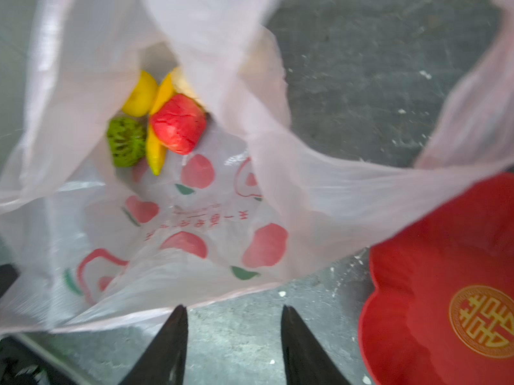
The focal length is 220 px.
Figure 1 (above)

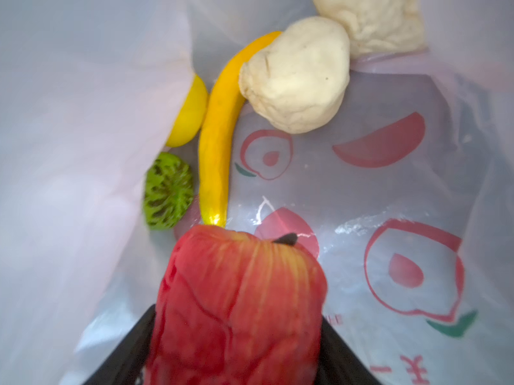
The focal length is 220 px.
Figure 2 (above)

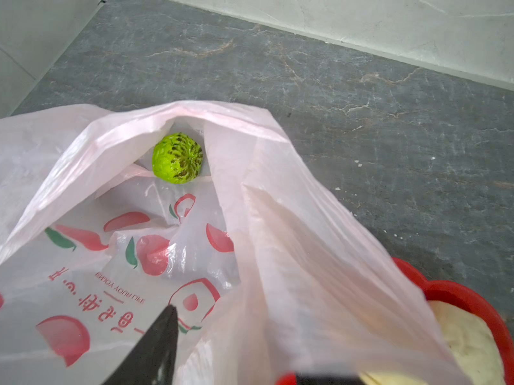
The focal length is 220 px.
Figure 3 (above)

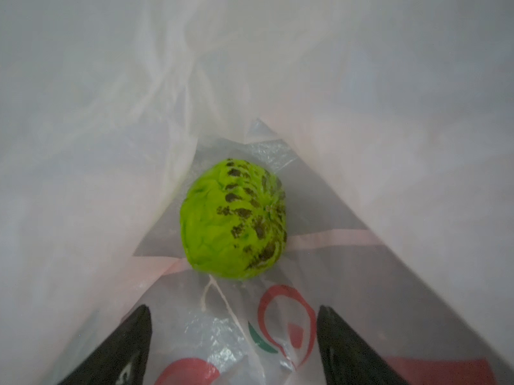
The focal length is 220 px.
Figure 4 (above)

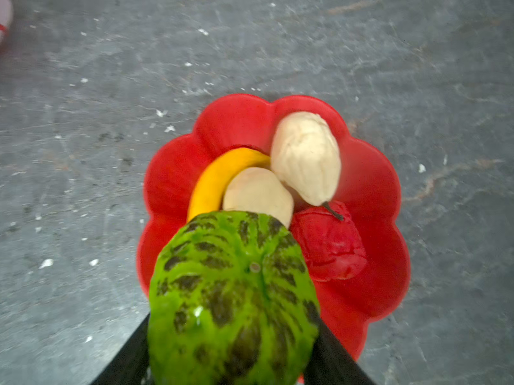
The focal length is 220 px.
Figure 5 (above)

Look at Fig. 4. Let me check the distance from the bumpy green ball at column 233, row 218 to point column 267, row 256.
2.9 cm
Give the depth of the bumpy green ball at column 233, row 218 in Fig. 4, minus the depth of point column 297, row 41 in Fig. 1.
-20.6 cm
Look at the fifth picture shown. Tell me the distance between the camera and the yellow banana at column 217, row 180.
21.4 cm
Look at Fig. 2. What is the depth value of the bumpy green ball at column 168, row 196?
18.3 cm
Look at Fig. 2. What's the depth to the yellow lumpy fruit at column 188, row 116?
18.4 cm
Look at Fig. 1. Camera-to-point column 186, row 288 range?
18.3 cm
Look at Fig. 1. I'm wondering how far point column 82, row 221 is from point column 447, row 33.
48.0 cm
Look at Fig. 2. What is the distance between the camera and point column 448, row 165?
17.5 cm
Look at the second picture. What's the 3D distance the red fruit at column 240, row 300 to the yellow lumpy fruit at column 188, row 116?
16.0 cm
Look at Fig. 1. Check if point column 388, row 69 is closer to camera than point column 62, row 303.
No
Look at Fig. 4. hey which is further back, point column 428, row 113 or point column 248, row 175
Point column 428, row 113
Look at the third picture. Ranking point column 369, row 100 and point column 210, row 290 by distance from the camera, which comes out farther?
Point column 369, row 100
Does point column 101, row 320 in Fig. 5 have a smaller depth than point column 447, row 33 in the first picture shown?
Yes
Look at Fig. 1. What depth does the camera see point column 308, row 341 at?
7.2 cm
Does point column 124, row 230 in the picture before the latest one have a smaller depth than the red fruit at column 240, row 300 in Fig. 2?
No
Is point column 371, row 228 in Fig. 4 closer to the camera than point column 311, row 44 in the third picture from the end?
Yes
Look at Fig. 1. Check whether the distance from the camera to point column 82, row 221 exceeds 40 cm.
No
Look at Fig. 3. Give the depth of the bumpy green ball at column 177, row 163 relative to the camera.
29.2 cm
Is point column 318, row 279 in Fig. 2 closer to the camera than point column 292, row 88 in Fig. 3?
Yes
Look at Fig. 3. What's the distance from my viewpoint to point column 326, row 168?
34.7 cm
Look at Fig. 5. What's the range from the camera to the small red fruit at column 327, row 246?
19.1 cm
